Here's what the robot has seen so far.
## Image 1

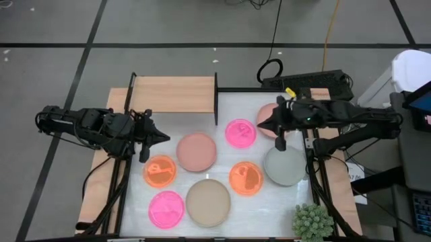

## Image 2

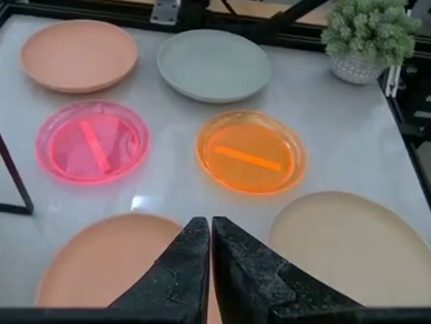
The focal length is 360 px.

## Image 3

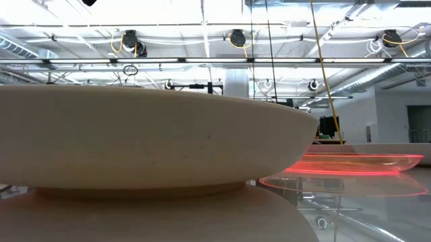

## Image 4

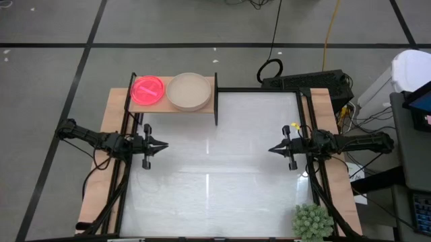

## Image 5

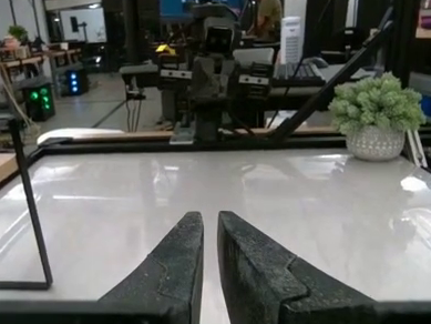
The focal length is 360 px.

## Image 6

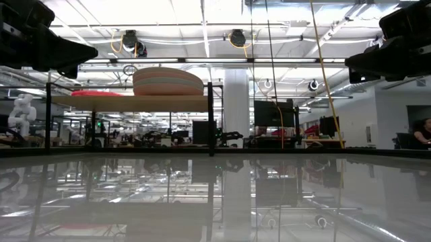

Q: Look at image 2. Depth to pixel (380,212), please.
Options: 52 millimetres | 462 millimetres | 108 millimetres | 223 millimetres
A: 462 millimetres
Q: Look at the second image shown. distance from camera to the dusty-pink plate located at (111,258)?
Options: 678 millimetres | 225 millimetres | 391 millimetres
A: 391 millimetres
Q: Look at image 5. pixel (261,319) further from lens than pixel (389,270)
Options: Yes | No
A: No
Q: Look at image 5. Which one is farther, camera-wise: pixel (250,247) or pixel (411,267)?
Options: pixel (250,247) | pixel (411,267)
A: pixel (411,267)
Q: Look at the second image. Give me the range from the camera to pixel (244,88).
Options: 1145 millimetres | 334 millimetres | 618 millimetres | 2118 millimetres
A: 618 millimetres
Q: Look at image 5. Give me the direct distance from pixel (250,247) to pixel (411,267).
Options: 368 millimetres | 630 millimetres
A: 368 millimetres
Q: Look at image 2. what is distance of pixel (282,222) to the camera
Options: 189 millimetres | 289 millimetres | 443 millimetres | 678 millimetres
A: 443 millimetres
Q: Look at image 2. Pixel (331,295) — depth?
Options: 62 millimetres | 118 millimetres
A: 62 millimetres
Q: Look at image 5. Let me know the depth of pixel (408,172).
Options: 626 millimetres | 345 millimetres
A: 626 millimetres
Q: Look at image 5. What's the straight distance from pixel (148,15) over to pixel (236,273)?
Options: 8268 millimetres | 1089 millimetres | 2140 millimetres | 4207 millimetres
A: 1089 millimetres
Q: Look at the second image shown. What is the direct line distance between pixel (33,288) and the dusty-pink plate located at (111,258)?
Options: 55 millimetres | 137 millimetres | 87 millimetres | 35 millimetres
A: 87 millimetres
